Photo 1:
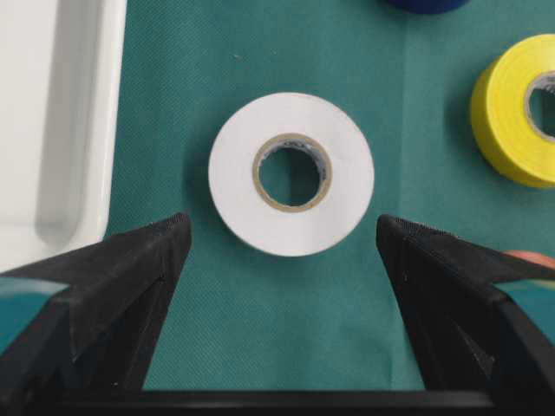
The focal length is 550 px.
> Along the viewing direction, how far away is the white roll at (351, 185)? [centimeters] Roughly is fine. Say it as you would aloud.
twenty-five centimetres
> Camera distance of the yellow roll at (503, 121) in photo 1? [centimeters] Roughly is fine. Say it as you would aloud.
twenty-seven centimetres
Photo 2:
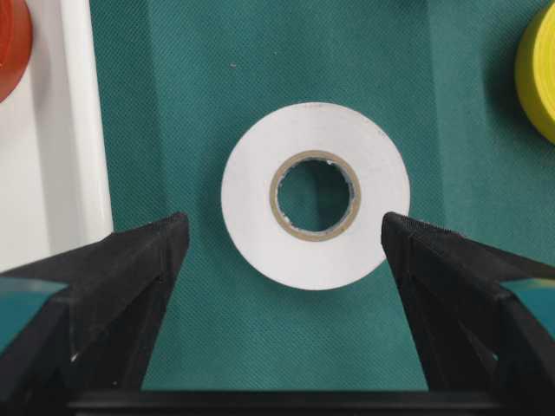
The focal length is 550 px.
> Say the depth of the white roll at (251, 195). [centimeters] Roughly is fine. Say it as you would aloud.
twenty-two centimetres
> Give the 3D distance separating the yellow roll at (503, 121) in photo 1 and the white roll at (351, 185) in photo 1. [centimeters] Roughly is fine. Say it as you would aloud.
eight centimetres
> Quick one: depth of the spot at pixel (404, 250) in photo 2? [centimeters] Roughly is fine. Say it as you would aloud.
fourteen centimetres
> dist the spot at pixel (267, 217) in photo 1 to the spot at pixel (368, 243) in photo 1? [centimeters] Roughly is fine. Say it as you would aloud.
six centimetres
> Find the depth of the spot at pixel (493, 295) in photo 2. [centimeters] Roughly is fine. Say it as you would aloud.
ten centimetres
